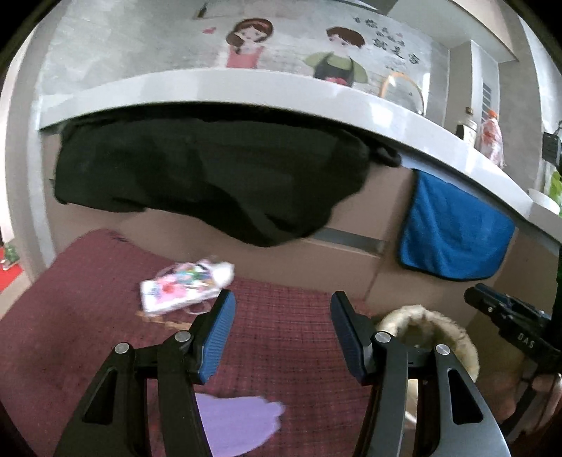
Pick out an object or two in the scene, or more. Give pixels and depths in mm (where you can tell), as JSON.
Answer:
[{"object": "dark red mat", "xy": [87, 299]}, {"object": "black cloth", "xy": [211, 176], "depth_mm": 257}, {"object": "long white counter", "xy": [246, 88], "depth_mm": 231}, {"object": "grey wall", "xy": [123, 42]}, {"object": "cartoon girl", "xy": [248, 42]}]

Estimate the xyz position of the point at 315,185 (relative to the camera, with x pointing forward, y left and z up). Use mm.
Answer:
(268, -42, 66)

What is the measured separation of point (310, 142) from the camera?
26.1 cm

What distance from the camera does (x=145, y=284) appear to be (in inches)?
10.45

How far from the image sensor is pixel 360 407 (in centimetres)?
18.4

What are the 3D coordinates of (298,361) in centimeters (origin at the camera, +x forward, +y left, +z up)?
(24.2, -2.1, -15.7)

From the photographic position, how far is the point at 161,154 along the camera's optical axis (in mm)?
271

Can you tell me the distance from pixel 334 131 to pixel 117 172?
365 mm

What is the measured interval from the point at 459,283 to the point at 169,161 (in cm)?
61.1

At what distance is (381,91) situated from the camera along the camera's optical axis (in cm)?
56.3

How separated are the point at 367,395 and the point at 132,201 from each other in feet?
1.550

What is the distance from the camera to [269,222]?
28.4 centimetres

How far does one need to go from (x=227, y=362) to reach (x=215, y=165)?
0.807ft

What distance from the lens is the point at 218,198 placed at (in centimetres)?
27.2

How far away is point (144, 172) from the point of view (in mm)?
294

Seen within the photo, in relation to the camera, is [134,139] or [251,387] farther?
[134,139]

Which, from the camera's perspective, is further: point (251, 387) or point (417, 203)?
point (417, 203)

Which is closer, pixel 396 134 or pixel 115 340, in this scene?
pixel 115 340
